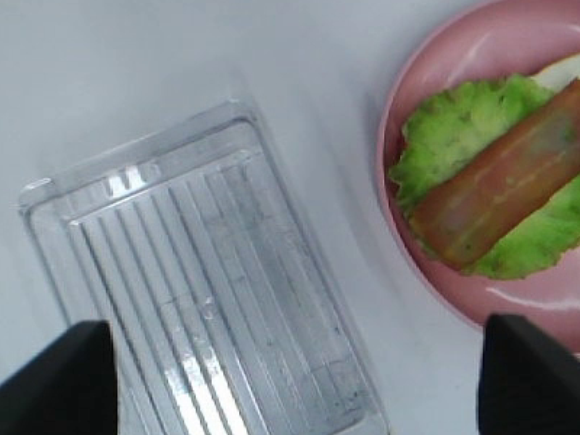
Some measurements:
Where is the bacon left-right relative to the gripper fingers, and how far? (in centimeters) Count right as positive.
+12.6
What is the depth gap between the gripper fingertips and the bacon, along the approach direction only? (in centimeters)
26.8
